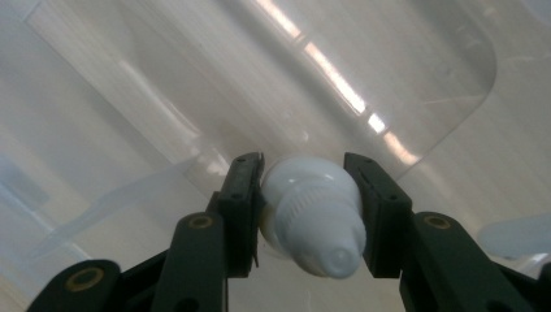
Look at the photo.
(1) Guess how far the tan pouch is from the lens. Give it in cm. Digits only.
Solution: No tan pouch in this image.
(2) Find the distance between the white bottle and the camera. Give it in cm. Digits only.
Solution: 6.8
